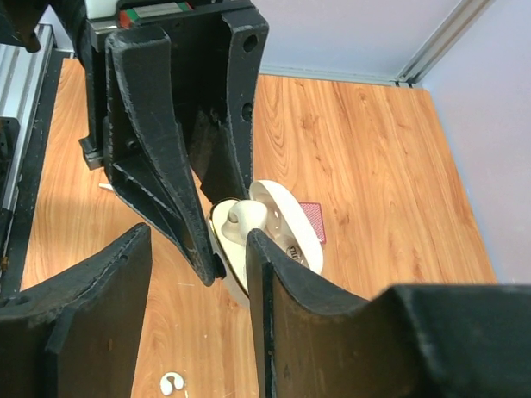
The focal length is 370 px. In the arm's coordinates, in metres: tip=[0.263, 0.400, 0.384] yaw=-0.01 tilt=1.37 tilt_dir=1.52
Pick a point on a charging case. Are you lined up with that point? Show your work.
Charging case: at (290, 232)
Spot straight below the gripper: (185, 262)
Gap right in the picture ≈ 0.040 m
Gap up in the picture ≈ 0.003 m
Picture right, in the arm's axes = (cos(yaw), sin(yaw)) = (cos(-0.01), sin(-0.01)) = (1.000, -0.010)
Picture up, in the arm's axes = (-sin(yaw), cos(yaw)) = (0.010, 1.000)
Move = gap right * picture right + gap up * picture up = 0.040 * (1.000, -0.010) + 0.003 * (0.010, 1.000) = (0.040, 0.003) m
New position = tip + move = (0.263, 0.400) + (0.040, 0.003) = (0.303, 0.403) m
Distance to move = sqrt(0.040^2 + 0.003^2) = 0.040 m
Lined up (within 0.02 m)? 0.040 >= 0.02, so no
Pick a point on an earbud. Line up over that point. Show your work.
Earbud: at (247, 213)
Spot straight below the gripper: (185, 262)
Gap right in the picture ≈ 0.023 m
Gap up in the picture ≈ 0.013 m
Picture right, in the arm's axes = (cos(yaw), sin(yaw)) = (cos(-0.01), sin(-0.01)) = (1.000, -0.010)
Picture up, in the arm's axes = (-sin(yaw), cos(yaw)) = (0.010, 1.000)
Move = gap right * picture right + gap up * picture up = 0.023 * (1.000, -0.010) + 0.013 * (0.010, 1.000) = (0.023, 0.013) m
New position = tip + move = (0.263, 0.400) + (0.023, 0.013) = (0.286, 0.413) m
Distance to move = sqrt(0.023^2 + 0.013^2) = 0.026 m
Lined up before the move (within 0.02 m)? 0.026 >= 0.02, so no
